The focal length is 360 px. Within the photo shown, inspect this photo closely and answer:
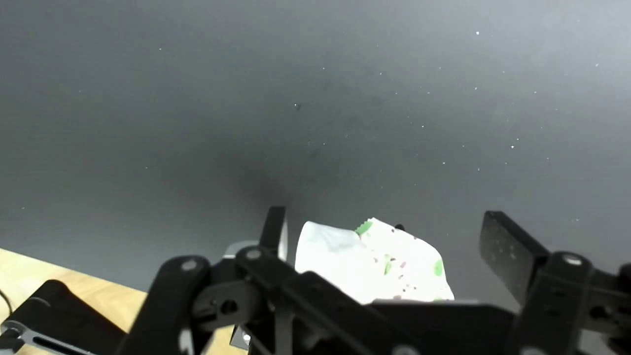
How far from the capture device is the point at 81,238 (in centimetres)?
49.2

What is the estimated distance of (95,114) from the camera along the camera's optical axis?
0.43 meters

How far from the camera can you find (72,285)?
1.680 ft

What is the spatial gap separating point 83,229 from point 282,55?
0.35 meters

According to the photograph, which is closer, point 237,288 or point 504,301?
point 237,288

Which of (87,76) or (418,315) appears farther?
(87,76)

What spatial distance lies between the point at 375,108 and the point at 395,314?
357 millimetres

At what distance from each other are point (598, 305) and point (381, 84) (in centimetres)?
33.6

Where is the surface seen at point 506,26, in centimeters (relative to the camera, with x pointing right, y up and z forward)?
(20.3, 16.5, 39.1)

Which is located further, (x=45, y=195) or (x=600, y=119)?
(x=45, y=195)

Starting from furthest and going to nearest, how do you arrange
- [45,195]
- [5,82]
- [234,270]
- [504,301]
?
[504,301] > [45,195] > [5,82] > [234,270]

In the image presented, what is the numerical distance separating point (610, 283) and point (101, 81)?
472mm

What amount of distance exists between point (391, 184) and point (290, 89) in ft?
0.57

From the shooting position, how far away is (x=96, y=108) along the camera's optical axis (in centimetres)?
42.3

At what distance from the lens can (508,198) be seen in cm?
47.2

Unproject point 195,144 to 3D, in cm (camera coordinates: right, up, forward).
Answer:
(-14.9, 4.3, 44.1)

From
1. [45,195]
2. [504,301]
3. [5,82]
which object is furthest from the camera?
[504,301]

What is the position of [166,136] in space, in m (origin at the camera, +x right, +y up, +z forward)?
(-0.183, 0.052, 0.437)

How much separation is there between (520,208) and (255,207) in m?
0.35

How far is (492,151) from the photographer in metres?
0.45

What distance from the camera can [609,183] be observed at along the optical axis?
0.47 metres

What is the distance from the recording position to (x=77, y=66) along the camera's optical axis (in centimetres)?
40.5

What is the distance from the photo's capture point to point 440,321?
0.294 feet
